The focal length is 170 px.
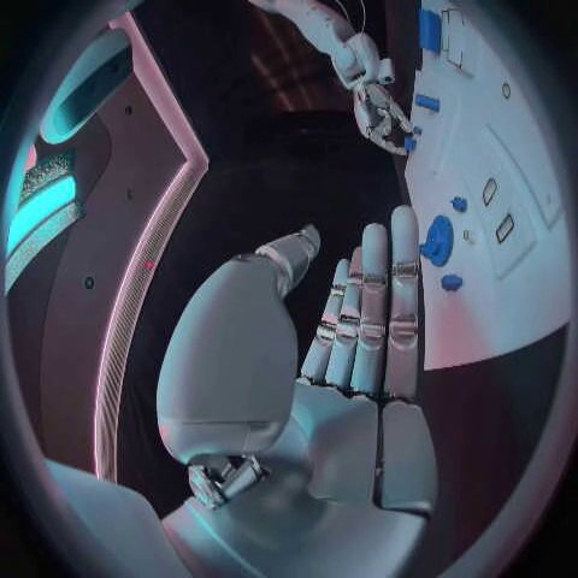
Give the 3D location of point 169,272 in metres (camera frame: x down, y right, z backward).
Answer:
(-0.104, -0.945, -1.023)

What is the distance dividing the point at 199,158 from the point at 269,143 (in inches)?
32.81

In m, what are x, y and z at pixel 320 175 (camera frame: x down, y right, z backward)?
(-0.567, 0.171, -0.901)

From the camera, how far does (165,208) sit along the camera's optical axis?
3.630 feet

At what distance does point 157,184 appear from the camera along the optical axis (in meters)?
1.052

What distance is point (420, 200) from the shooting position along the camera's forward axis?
25.6 cm

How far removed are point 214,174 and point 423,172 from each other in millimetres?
1621

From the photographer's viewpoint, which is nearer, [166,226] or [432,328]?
[432,328]

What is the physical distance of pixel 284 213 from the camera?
883mm

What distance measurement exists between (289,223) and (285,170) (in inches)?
15.77

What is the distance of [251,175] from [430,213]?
3.933 ft

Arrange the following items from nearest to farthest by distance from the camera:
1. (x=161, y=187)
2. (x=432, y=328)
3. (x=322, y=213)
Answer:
1. (x=432, y=328)
2. (x=322, y=213)
3. (x=161, y=187)

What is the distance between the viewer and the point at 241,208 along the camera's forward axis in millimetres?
1001

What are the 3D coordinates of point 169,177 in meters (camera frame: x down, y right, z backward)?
(-0.866, -1.194, -1.146)

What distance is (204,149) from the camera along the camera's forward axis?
1402mm

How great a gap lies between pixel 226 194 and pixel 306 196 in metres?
0.648

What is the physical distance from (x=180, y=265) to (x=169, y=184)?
0.755 m

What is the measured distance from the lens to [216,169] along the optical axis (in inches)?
51.96

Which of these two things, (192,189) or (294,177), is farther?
(192,189)

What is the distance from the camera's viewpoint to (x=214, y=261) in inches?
36.18

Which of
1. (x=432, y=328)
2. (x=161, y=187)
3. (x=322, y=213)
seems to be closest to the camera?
(x=432, y=328)

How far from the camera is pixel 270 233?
865 millimetres

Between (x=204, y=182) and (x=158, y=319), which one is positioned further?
(x=204, y=182)
